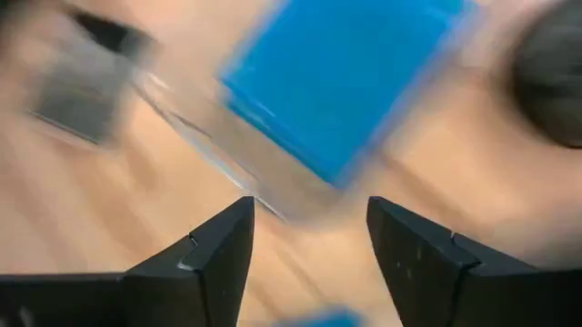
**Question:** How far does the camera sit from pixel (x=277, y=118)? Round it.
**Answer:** 27cm

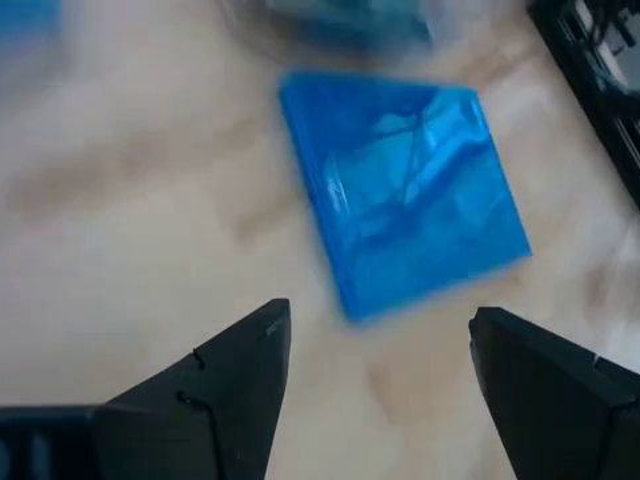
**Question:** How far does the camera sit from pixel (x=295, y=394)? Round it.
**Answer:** 22cm

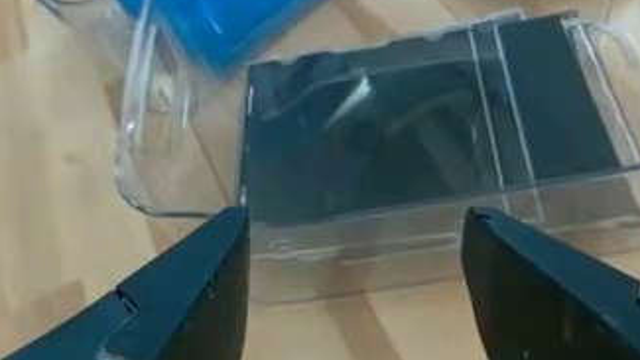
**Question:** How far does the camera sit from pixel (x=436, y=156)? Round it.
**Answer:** 33cm

